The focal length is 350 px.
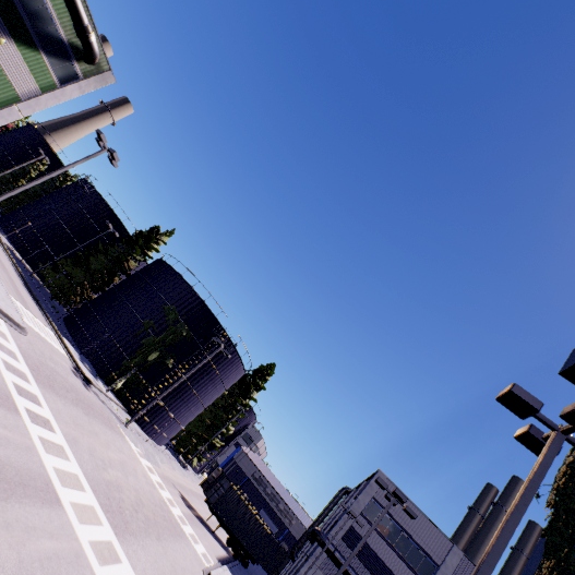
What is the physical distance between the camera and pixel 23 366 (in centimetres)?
1600

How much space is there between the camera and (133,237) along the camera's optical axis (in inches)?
1713

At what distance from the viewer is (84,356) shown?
107 feet

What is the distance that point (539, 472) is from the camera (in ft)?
23.9

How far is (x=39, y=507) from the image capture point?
9.54m

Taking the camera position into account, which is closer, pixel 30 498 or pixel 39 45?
pixel 30 498

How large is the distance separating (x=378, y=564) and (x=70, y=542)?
30960mm

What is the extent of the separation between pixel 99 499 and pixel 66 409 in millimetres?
5728

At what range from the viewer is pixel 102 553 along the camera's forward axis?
36.2 ft

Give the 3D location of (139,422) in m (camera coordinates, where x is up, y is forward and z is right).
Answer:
(-13.18, 33.90, -14.66)

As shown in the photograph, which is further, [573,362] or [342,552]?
[342,552]

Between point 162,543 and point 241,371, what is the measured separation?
82.6ft

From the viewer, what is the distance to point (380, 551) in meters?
32.2

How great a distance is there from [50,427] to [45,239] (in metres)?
37.4

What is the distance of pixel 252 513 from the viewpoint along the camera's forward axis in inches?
1297

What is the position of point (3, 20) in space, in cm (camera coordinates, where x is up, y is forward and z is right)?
(1695, 2063, -1804)

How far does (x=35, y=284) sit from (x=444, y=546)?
47.3m

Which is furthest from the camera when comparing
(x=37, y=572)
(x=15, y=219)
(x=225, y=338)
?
(x=15, y=219)

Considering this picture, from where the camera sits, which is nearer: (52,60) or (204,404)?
(52,60)

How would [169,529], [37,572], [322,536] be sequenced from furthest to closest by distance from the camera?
1. [322,536]
2. [169,529]
3. [37,572]

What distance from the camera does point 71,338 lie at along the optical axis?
3318 cm

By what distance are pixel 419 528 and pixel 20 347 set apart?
35.6m

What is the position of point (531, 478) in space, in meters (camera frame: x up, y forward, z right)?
(-3.72, 7.24, 4.75)
